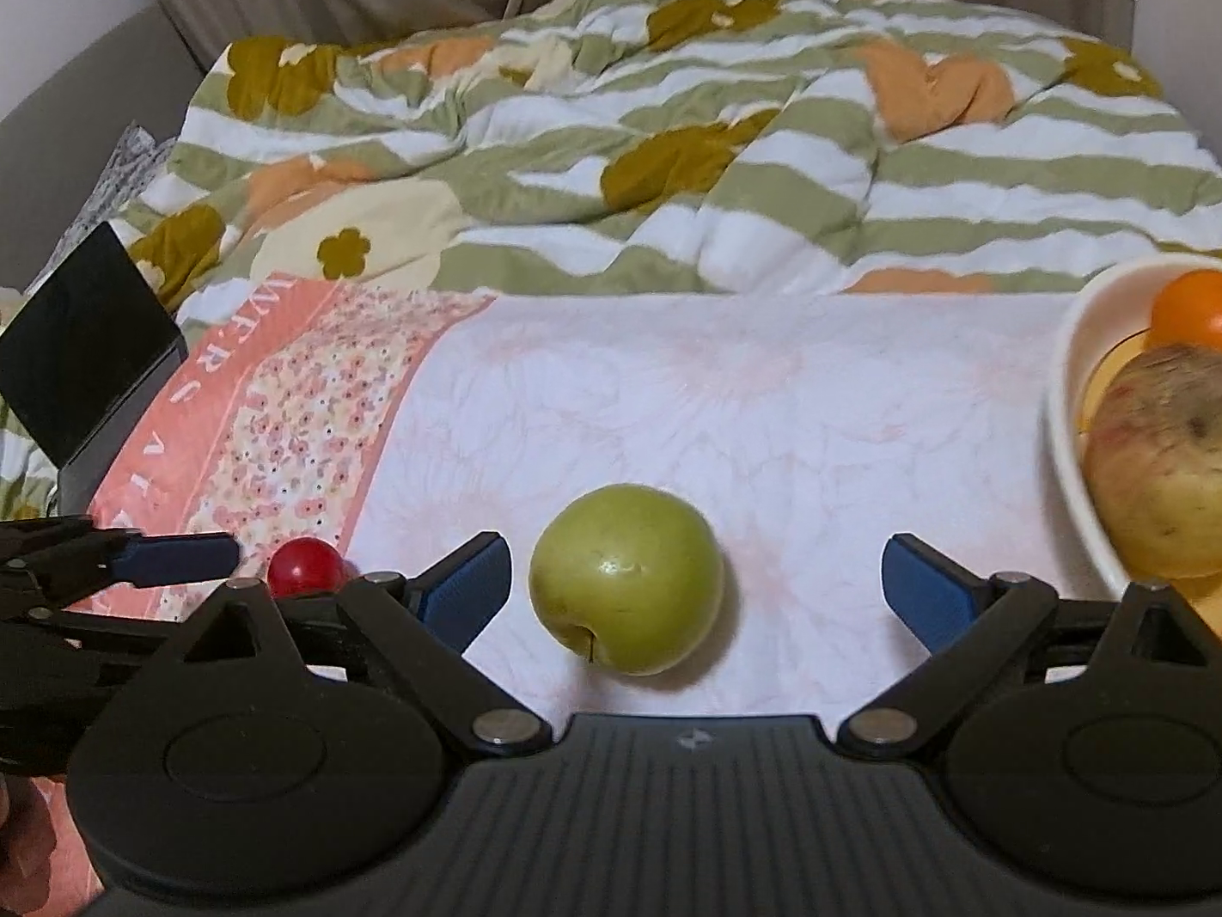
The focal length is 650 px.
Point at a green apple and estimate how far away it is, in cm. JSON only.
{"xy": [628, 578], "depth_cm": 16.1}
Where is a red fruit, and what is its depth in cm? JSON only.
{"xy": [306, 564], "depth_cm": 19.5}
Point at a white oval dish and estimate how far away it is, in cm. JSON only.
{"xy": [1070, 411], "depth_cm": 19.1}
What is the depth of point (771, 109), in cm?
71.3
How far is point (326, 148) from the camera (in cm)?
75.6
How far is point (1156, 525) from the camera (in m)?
0.14
